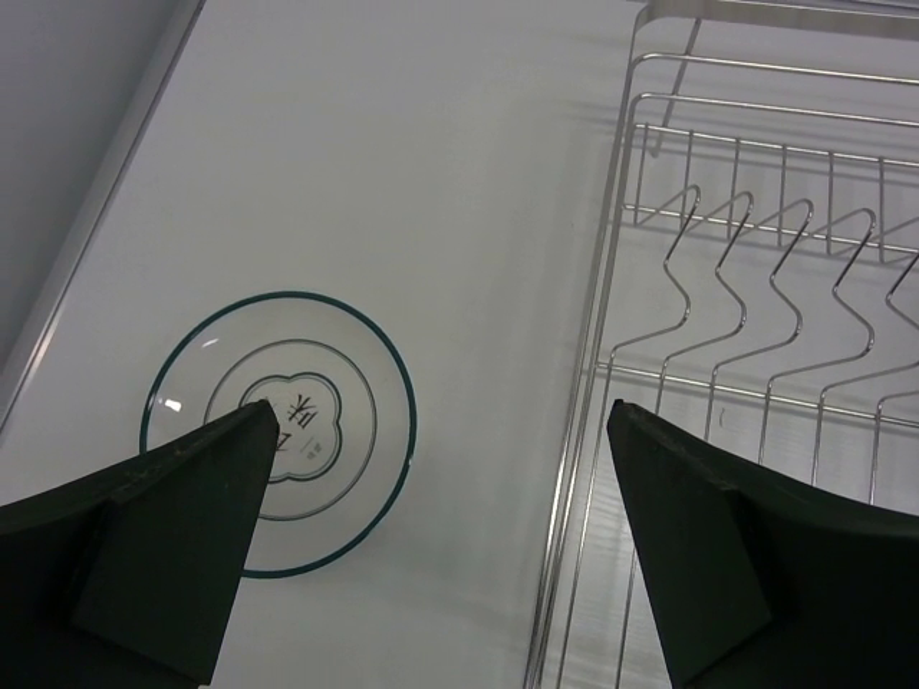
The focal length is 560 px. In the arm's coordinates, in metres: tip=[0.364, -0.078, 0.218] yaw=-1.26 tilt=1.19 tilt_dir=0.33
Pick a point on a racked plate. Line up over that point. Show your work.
Racked plate: pixel (305, 352)
Where the gripper would land: (471, 483)
Gap right in the image: about -0.111 m
Gap up in the image: about 0.088 m
Image right, in the arm's axes = (cos(yaw), sin(yaw)) = (cos(-1.26), sin(-1.26)) = (0.306, -0.952)
Image up, in the arm's axes = (-sin(yaw), cos(yaw)) = (0.952, 0.306)
Move = gap right * image right + gap up * image up = -0.111 * (0.306, -0.952) + 0.088 * (0.952, 0.306) = (0.050, 0.133) m
Target = tip + move = (0.364, -0.078) + (0.050, 0.133) = (0.414, 0.055) m
Length of the move = sqrt(0.050^2 + 0.133^2) = 0.142 m
Already lined up (within 0.02 m)? 0.142 >= 0.02, so no
